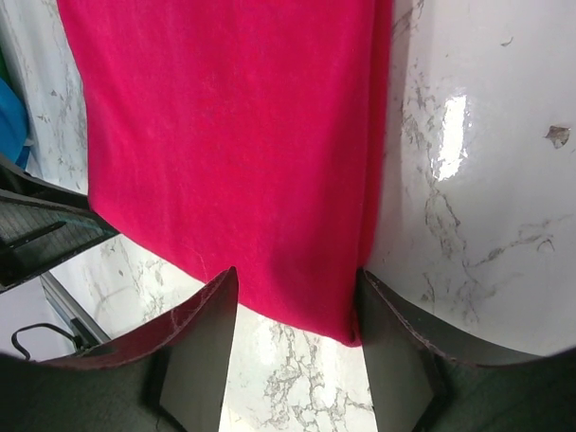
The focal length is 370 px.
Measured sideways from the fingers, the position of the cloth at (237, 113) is 25 mm to the left.
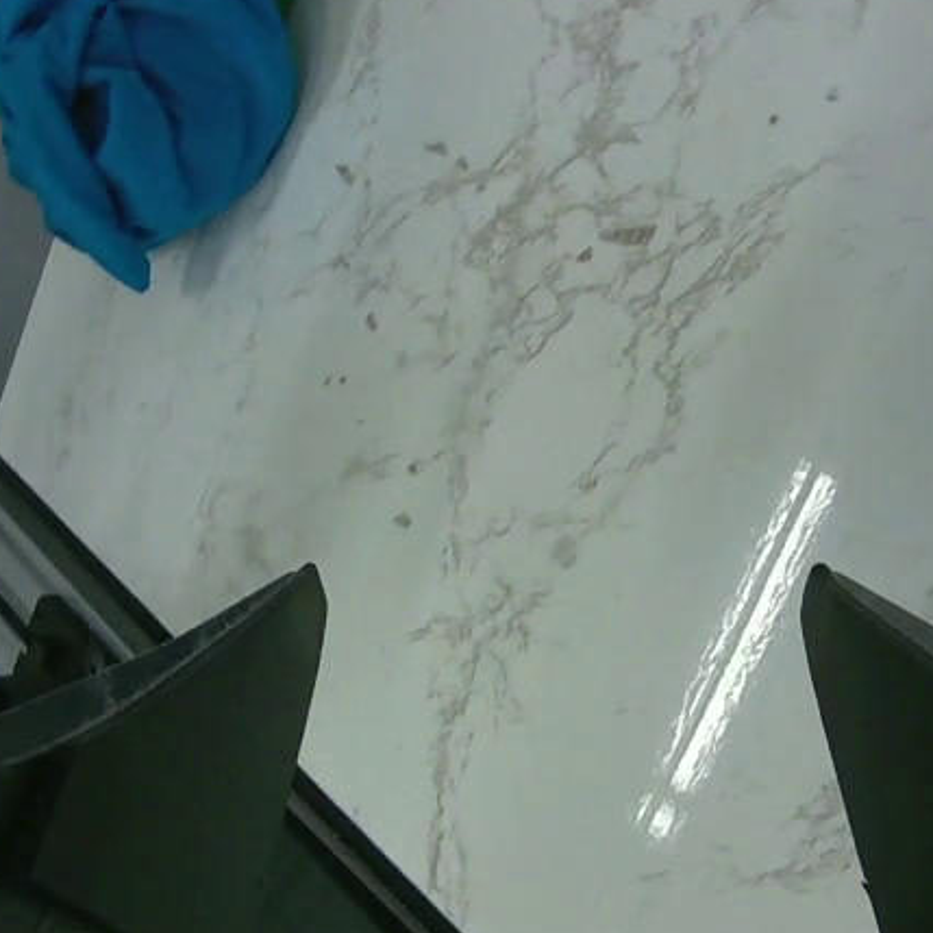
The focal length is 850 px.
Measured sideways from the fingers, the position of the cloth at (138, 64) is 212 mm to the left.
